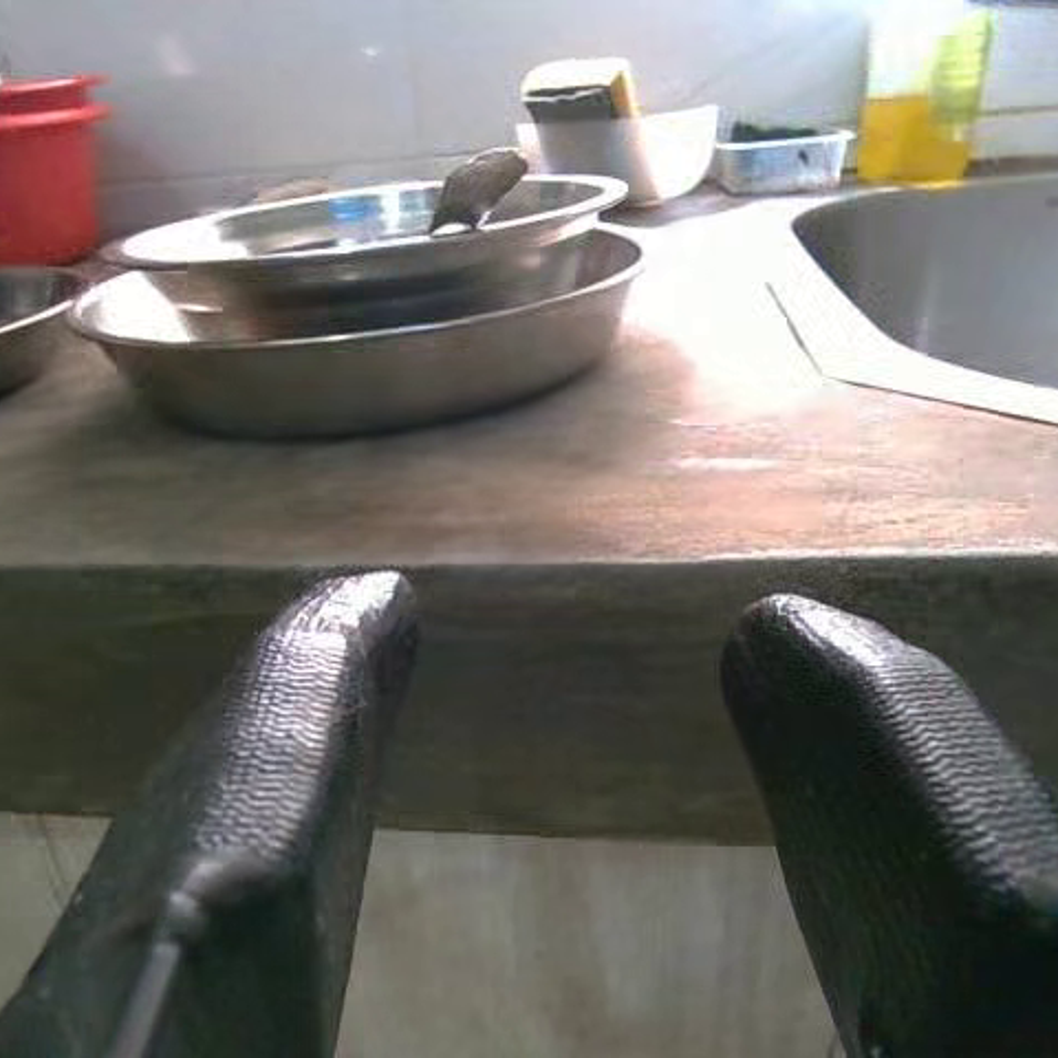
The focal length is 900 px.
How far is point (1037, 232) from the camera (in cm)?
60.1
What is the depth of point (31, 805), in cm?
23.6
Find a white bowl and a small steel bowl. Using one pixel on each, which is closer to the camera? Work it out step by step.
White bowl: at (660, 153), depth ~ 56.5 cm
Small steel bowl: at (243, 364), depth ~ 23.0 cm
Depths: 23.0 < 56.5
Closer to the camera: small steel bowl
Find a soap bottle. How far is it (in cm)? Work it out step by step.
Position in the image: (929, 45)
Edge pixels: (869, 86), (979, 97)
Span in pixels = sqrt((979 - 869)**2 + (97 - 86)**2) = 111 px
Actual span ~ 6.8 cm
Depth = focal length * actual span / span in pixels = 900 * 6.8 / 111 = 55.1 cm
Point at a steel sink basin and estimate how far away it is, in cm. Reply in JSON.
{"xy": [1045, 298], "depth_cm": 61.5}
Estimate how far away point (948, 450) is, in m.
0.209
